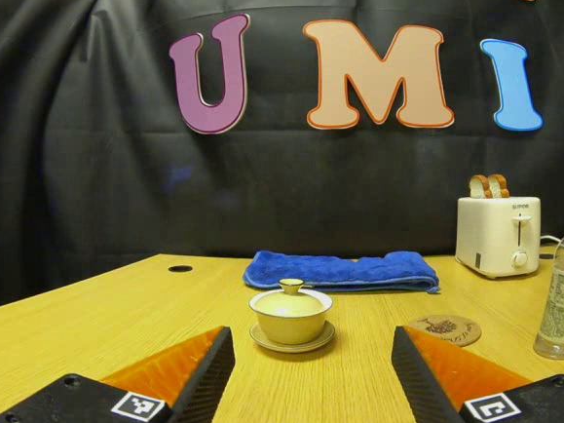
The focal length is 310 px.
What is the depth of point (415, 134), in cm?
66.7
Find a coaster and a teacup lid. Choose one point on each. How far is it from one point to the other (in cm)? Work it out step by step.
Coaster: at (456, 329), depth ≈ 29.7 cm
Teacup lid: at (287, 302), depth ≈ 28.3 cm
Difference across the image ≈ 19.3 cm
Depth difference = 29.7 − 28.3 = 1.4 cm
Straight-line distance = √(difference across the image² + depth difference²) = √(19.3² + 1.4²) = 19.4 cm
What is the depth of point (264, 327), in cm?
27.9
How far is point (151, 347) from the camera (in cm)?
26.3
